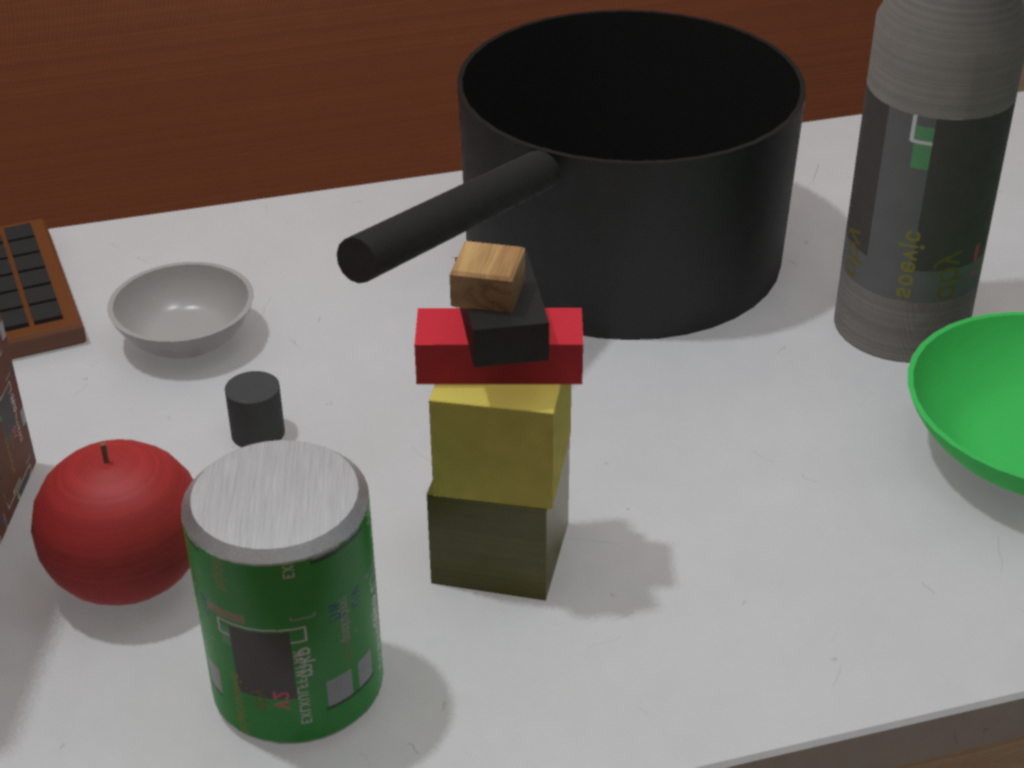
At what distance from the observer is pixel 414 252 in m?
0.732

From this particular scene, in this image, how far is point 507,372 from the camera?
2.210 ft

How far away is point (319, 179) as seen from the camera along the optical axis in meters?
1.256

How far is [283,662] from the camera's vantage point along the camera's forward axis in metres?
0.624

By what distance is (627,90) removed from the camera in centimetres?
101.1

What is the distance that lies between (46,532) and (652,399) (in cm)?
32.8

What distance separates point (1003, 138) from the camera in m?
0.806

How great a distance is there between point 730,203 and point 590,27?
194 millimetres

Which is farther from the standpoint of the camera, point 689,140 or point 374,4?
point 374,4

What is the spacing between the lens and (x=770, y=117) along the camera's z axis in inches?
37.61

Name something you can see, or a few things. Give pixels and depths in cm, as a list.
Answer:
- pot (619,214): 84.3 cm
- cylinder (254,408): 80.0 cm

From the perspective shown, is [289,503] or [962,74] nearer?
[289,503]

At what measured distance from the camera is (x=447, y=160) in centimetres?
127.8

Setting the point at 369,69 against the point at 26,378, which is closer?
the point at 26,378

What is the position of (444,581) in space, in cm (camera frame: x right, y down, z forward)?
(-3.2, 9.2, 73.2)

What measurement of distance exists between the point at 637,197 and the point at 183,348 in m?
0.260

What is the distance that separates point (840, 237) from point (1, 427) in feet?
1.697

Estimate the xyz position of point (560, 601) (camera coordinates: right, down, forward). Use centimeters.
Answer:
(2.2, 10.1, 72.5)
